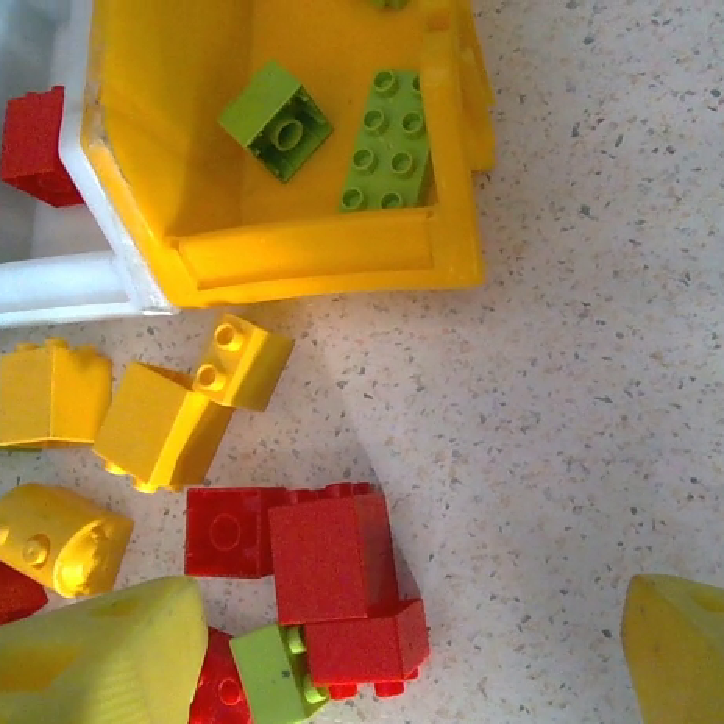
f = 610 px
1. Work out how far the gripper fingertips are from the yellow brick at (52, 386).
21.1 centimeters
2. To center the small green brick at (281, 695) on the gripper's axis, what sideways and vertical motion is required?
left by 4.1 centimeters, down by 10.4 centimeters
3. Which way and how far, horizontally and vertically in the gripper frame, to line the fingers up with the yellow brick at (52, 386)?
left by 14.4 centimeters, down by 3.8 centimeters
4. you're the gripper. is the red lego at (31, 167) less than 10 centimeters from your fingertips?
no
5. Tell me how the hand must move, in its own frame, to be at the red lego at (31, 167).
left by 16.3 centimeters, up by 3.9 centimeters, forward by 20.7 centimeters
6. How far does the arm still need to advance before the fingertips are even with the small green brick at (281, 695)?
6.1 centimeters
